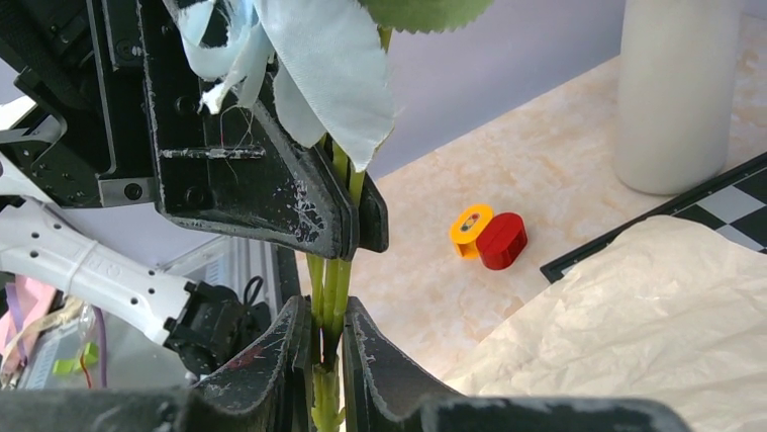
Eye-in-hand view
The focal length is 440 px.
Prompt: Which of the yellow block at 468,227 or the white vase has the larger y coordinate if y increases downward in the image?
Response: the yellow block

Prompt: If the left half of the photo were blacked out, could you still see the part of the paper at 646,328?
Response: yes

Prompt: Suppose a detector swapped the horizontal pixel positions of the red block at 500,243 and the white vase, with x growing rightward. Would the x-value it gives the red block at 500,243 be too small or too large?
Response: too large

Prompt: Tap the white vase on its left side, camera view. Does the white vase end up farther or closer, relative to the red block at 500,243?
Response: farther

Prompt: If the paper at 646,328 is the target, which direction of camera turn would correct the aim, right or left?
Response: right

